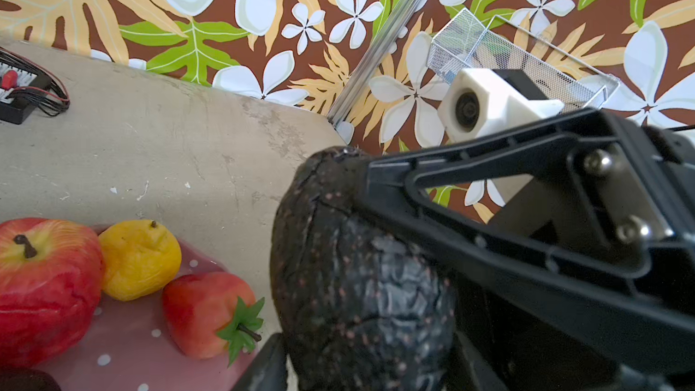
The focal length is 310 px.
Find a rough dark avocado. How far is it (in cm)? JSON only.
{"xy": [365, 303], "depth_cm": 7.1}
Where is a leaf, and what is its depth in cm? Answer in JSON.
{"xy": [196, 57], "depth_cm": 54.4}
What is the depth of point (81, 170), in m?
0.301
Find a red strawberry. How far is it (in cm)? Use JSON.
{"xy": [211, 307], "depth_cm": 22.6}
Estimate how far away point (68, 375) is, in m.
0.192
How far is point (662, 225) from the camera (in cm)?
7.0
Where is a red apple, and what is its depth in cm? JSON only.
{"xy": [14, 291], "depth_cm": 15.5}
